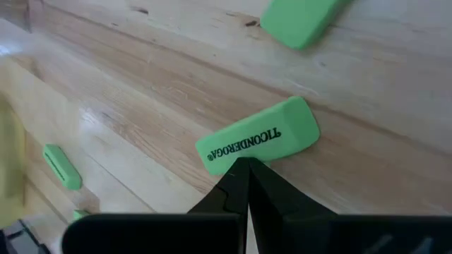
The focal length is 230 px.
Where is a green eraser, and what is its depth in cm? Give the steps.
Location: (258, 144)
Opposite edges: (248, 117), (268, 160)
Span in the image = √((268 - 248)² + (160 - 117)²) = 47 px
Actual span ≈ 2.1 cm
Distance from the camera = focal length · actual span / span in the image = 230 · 2.1 / 47 = 10.3 cm
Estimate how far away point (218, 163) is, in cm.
11.5
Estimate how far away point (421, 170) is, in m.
0.080
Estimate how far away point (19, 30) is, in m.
0.220
